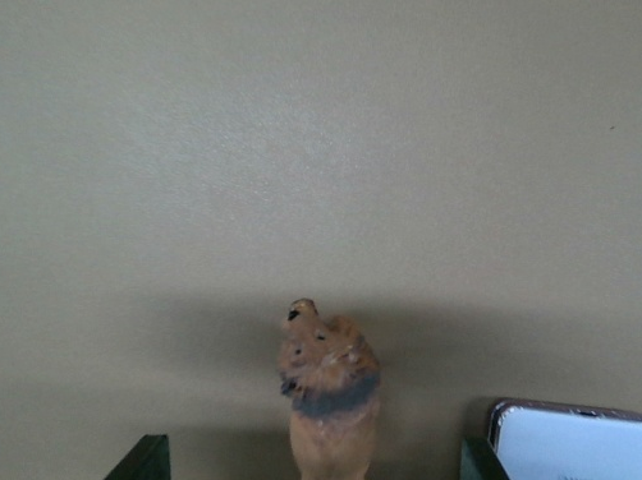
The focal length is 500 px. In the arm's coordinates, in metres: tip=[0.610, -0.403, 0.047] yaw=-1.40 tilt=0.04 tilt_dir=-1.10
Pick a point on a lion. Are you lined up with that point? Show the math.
Lion: pixel (326, 441)
Where the gripper would land: (317, 440)
Error right in the picture ≈ 0.003 m
Error up in the picture ≈ 0.000 m
Picture right, in the arm's axes = (cos(yaw), sin(yaw)) = (cos(-1.40), sin(-1.40)) = (0.170, -0.985)
Picture up, in the arm's axes = (-sin(yaw), cos(yaw)) = (0.985, 0.170)
Move = error right × picture right + error up × picture up = 0.003 × (0.170, -0.985) + 0.000 × (0.985, 0.170) = (0.001, -0.003) m
Target = tip + move = (0.610, -0.403) + (0.001, -0.003) = (0.611, -0.406) m
Length of the move = √(0.001² + (-0.003)²) = 0.003 m
Lined up (within 0.02 m)? 0.003 < 0.02, so yes
